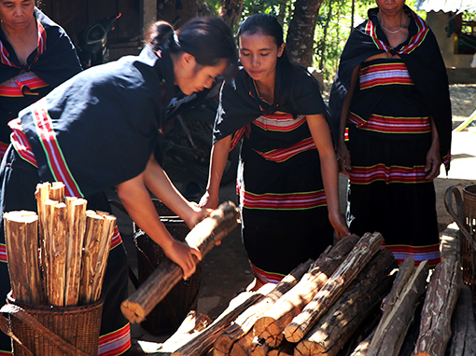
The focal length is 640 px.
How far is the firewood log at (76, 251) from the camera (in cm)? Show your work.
Opposite edges: (76, 198), (74, 304)
Actual size: about 39.0 cm
Size in pixels = sqrt((76 - 74)^2 + (304 - 198)^2) = 106 px
Depth = focal length * actual size / size in pixels = 640 * 39.0 / 106 = 235.5 cm
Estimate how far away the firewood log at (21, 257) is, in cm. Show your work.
Opposite edges: (19, 211), (28, 303)
Actual size: about 34.2 cm
Size in pixels = sqrt((28 - 19)^2 + (303 - 211)^2) = 92 px
Depth = focal length * actual size / size in pixels = 640 * 34.2 / 92 = 237.9 cm
